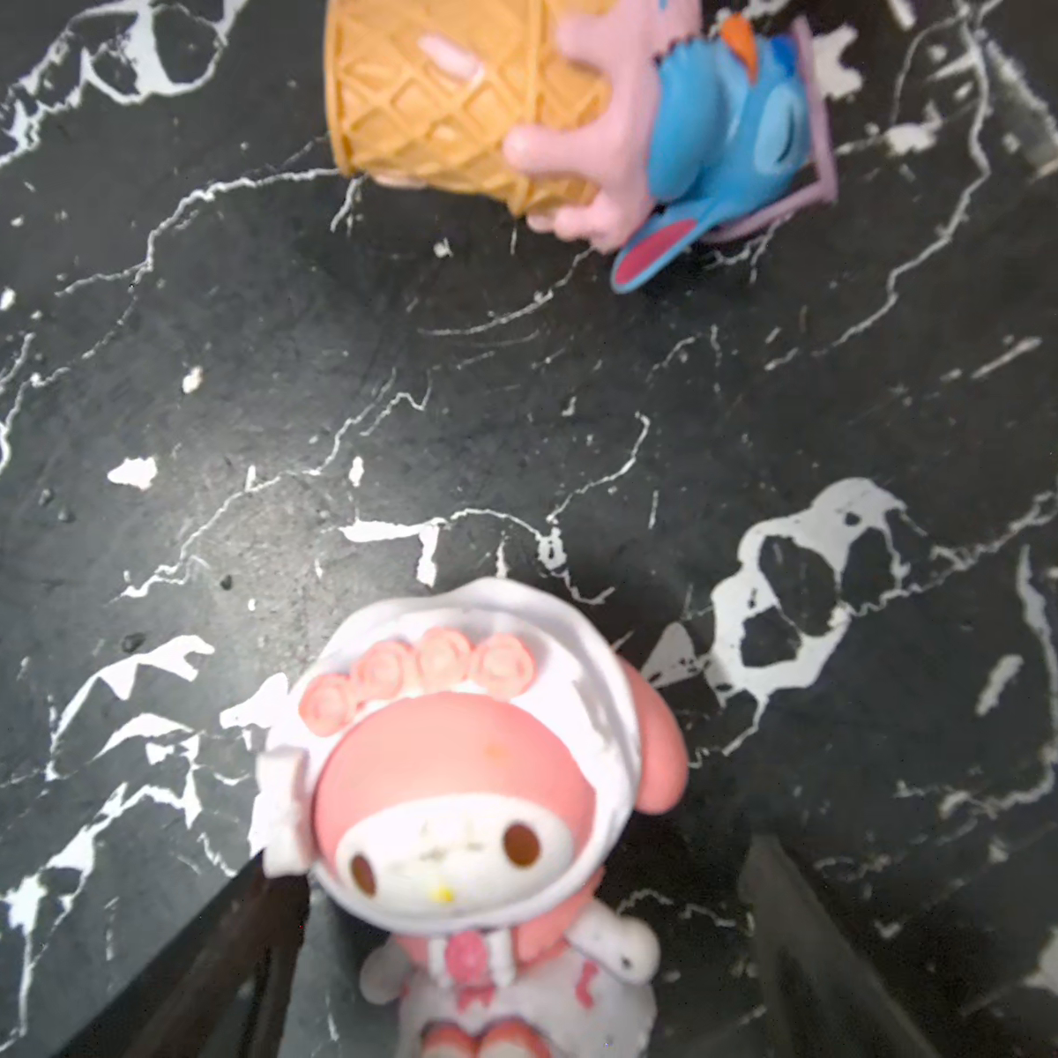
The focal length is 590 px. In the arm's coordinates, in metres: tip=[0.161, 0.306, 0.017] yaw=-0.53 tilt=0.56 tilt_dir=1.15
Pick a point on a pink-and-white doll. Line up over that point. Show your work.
Pink-and-white doll: at (465, 804)
Where the gripper would land: (531, 873)
Gap right in the image ≈ -0.006 m
Gap up in the image ≈ 0.018 m
Image right, in the arm's axes = (cos(yaw), sin(yaw)) = (cos(-0.53), sin(-0.53)) = (0.863, -0.506)
Image up, in the arm's axes = (-sin(yaw), cos(yaw)) = (0.506, 0.863)
Move = gap right * image right + gap up * image up = -0.006 * (0.863, -0.506) + 0.018 * (0.506, 0.863) = (0.004, 0.019) m
Goal = tip + move = (0.161, 0.306) + (0.004, 0.019) = (0.165, 0.325) m
Length of the move = sqrt(0.004^2 + 0.019^2) = 0.019 m
Lined up before moving (within 0.02 m)? 0.019 < 0.02, so yes
